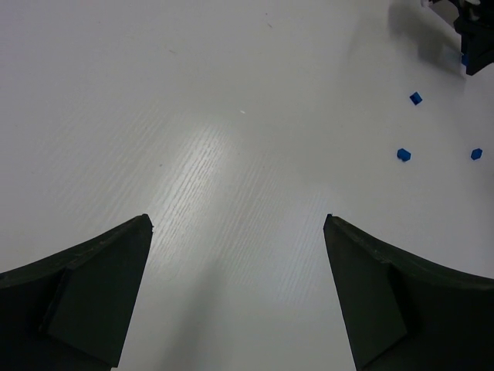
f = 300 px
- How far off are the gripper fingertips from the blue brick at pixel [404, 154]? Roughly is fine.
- 0.33 metres.
